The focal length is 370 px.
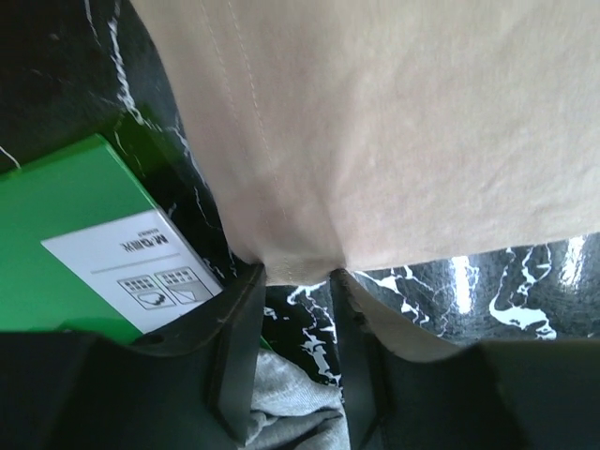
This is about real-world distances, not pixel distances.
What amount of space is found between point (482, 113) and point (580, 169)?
43 millimetres

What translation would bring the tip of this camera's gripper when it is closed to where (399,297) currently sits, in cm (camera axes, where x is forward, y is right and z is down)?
(1.3, 4.6, 1.1)

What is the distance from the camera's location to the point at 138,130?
0.11 m

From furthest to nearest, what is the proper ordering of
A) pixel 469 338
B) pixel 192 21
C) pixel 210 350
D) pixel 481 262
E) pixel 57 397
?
pixel 469 338
pixel 481 262
pixel 192 21
pixel 210 350
pixel 57 397

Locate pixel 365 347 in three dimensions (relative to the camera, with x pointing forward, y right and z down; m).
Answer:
(0.088, 0.015, 0.029)

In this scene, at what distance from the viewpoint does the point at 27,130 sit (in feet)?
0.36

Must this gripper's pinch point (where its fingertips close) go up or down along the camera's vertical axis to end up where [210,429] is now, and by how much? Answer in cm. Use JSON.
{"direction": "down", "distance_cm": 1.9}

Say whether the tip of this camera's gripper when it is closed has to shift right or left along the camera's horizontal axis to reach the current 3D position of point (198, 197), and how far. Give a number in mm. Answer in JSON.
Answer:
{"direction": "left", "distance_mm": 34}

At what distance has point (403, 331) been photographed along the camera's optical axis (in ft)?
0.28

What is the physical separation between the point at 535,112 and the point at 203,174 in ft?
0.34

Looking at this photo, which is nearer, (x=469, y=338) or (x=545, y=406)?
(x=545, y=406)

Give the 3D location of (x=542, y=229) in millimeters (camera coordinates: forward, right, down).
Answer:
(135, 90, 0)

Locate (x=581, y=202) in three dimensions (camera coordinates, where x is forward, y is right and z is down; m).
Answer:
(0.128, 0.099, -0.009)

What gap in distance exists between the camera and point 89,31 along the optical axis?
9.3 cm

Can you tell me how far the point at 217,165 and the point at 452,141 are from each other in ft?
0.24

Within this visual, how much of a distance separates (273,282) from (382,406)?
0.09m

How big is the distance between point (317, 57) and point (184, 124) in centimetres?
4.3

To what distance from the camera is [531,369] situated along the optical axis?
3.4 cm

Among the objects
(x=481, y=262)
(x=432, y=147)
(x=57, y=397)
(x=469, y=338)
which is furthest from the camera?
(x=469, y=338)

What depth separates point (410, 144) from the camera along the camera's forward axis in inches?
4.44

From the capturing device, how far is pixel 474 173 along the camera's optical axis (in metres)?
0.12

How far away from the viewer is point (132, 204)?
0.366ft

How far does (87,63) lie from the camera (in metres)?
0.10

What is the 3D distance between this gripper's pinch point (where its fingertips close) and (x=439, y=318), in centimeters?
7.4

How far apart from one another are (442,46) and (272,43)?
0.146ft

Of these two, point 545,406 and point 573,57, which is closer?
point 545,406

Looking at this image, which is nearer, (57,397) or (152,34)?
(57,397)
